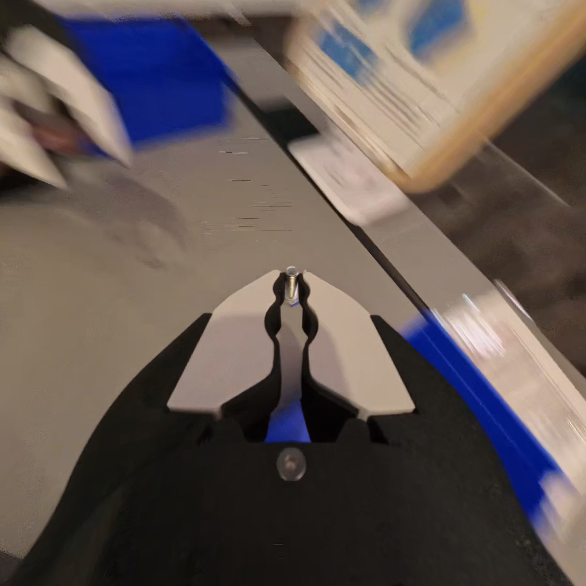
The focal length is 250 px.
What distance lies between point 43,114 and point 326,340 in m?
0.291

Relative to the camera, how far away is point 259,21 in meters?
2.396

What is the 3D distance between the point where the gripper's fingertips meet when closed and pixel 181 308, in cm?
26.5

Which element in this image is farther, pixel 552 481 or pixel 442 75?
pixel 442 75

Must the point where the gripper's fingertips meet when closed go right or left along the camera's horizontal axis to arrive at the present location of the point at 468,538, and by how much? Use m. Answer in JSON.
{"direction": "right", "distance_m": 0.029}

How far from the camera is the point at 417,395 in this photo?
2.60 inches

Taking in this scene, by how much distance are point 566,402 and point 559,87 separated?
4652mm

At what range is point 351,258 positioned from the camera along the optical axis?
441 millimetres

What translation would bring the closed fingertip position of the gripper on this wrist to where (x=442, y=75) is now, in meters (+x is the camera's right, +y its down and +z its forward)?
(0.176, -0.246, 0.147)

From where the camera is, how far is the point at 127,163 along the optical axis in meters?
0.447

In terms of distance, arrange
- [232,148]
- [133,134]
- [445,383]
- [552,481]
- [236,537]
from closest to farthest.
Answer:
[236,537] → [445,383] → [552,481] → [133,134] → [232,148]

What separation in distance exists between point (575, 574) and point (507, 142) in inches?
116.51

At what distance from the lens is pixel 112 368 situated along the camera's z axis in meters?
0.306

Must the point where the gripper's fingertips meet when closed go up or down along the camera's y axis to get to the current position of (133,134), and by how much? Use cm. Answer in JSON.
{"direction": "up", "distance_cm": 27.6}

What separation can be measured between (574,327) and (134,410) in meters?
2.115

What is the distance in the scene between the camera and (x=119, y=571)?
0.120 feet

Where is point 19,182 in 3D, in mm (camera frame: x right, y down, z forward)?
(-427, -173, 384)

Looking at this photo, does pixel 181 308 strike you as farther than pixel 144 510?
Yes

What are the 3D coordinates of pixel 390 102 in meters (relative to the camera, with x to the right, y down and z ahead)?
(0.132, -0.258, 0.333)

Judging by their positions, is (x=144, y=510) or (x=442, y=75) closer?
(x=144, y=510)

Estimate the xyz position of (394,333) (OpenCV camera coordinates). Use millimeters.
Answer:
(36, 14, 87)

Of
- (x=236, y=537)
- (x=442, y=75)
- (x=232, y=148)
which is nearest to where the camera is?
(x=236, y=537)

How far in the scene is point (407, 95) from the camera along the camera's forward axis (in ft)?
1.041

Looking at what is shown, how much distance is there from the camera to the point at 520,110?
251.7 centimetres

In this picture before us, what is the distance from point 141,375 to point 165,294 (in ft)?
1.053

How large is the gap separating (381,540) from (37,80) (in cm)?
31.5

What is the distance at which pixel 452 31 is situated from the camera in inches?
10.76
